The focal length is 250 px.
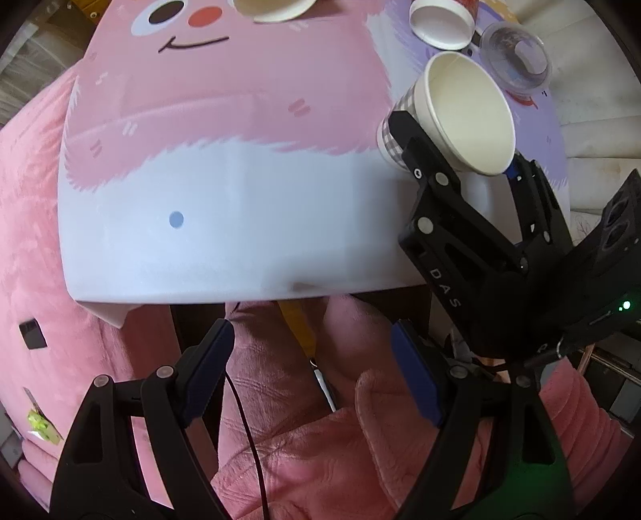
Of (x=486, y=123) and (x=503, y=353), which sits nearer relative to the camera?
(x=503, y=353)

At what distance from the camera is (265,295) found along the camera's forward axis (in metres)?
0.191

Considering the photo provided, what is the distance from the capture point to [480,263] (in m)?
0.094

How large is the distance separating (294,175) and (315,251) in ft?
0.200

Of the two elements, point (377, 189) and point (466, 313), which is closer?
point (466, 313)

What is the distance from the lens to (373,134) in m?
0.181

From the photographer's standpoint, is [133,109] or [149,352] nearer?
[133,109]

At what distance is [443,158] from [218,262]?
16.9 centimetres

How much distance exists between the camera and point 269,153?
0.173m

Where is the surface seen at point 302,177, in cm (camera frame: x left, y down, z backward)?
(0.9, -5.8, -18.0)

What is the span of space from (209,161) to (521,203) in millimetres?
230

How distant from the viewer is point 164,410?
0.053 meters

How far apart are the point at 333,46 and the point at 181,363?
0.836 feet

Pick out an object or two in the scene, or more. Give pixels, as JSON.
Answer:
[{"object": "pink plush cover", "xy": [31, 199]}]

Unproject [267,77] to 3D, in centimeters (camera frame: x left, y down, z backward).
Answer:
(3.9, -14.5, -16.1)

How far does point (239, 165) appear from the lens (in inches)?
6.75

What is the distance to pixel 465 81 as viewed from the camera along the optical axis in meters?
0.094

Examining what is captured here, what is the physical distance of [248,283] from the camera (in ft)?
0.614
